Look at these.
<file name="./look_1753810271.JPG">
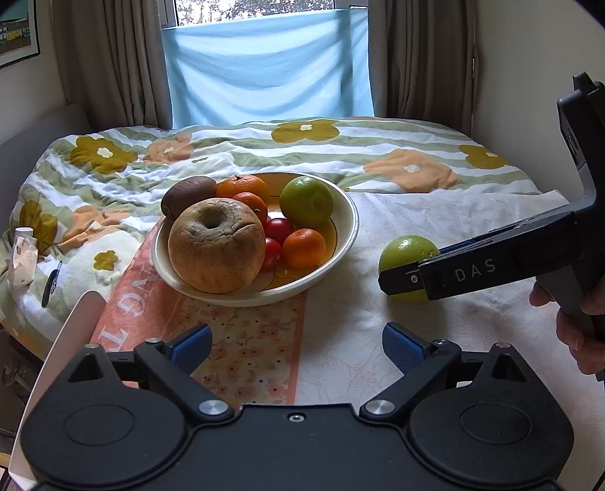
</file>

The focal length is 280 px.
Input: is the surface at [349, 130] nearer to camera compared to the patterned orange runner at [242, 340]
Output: No.
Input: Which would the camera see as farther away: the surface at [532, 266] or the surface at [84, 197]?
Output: The surface at [84, 197].
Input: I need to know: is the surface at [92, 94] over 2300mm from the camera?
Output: No.
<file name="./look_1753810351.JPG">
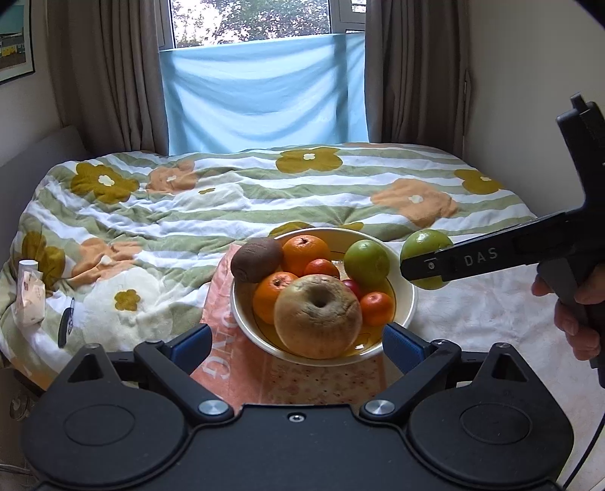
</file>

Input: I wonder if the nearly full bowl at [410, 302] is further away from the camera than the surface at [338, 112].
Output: No.
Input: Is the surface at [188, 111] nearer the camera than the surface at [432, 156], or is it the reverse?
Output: The surface at [432, 156].
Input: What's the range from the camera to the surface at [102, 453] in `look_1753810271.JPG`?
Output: About 37mm.
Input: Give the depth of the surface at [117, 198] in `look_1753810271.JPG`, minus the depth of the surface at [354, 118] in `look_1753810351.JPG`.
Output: -640mm.
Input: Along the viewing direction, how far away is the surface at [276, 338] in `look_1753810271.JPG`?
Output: About 207mm.
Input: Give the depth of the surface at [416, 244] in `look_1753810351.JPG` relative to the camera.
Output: About 219mm.
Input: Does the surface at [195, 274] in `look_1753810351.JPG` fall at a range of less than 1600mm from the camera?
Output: Yes.
